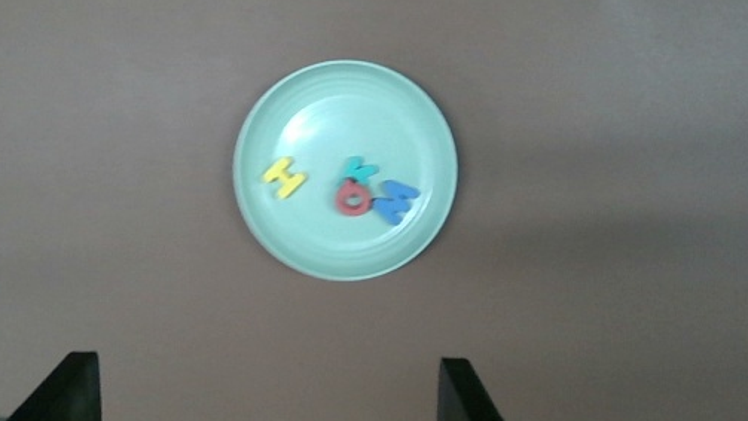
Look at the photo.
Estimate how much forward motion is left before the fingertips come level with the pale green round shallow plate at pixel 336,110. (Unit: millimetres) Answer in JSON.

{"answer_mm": 382}

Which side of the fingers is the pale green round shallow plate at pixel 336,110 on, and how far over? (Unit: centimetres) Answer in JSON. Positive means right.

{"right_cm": 3.8}

